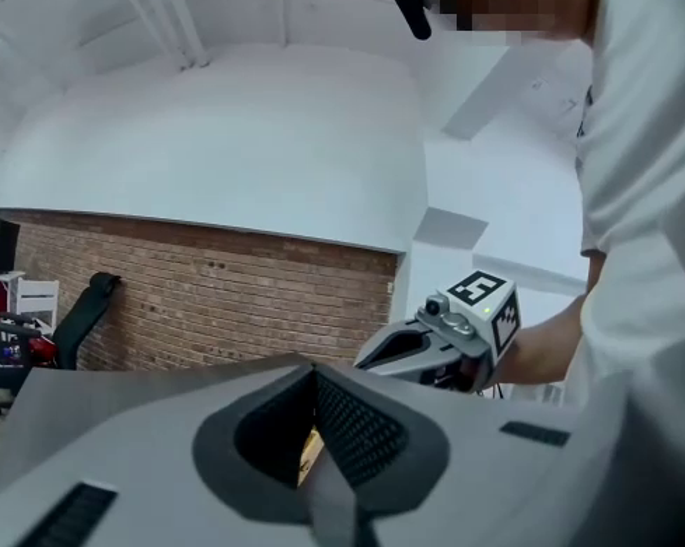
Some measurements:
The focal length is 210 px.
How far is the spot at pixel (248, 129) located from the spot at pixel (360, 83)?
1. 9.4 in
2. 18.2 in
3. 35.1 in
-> 3.
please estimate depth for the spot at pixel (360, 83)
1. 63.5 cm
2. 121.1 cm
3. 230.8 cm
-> 2.
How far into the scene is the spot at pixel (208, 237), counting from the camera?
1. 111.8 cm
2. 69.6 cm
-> 1.
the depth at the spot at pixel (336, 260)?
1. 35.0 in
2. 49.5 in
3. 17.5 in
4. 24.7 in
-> 2.
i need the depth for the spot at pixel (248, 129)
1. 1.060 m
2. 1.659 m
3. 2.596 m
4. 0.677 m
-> 1.
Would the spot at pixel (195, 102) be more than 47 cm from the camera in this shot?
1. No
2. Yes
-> 2.
